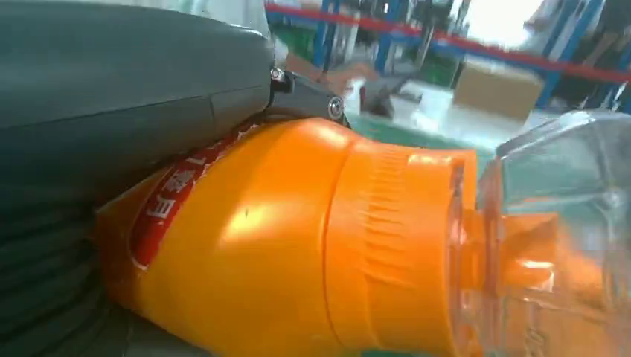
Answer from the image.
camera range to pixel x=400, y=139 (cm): 66.4
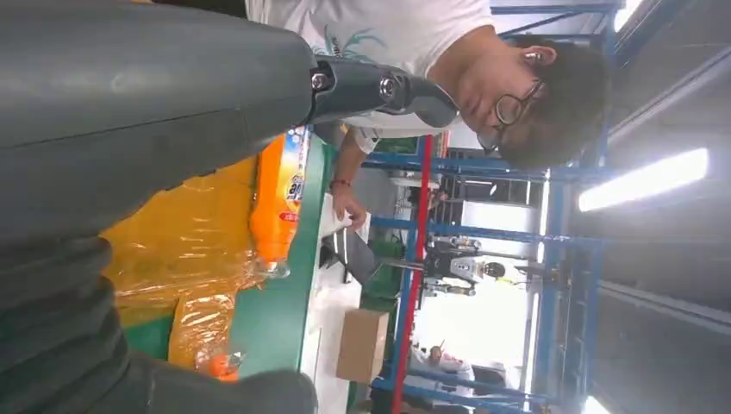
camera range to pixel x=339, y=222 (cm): 103.8
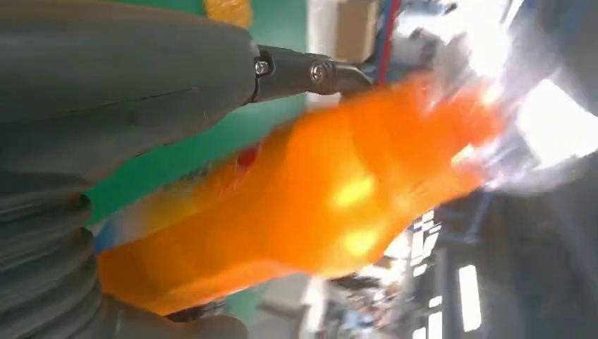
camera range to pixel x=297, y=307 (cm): 156.6
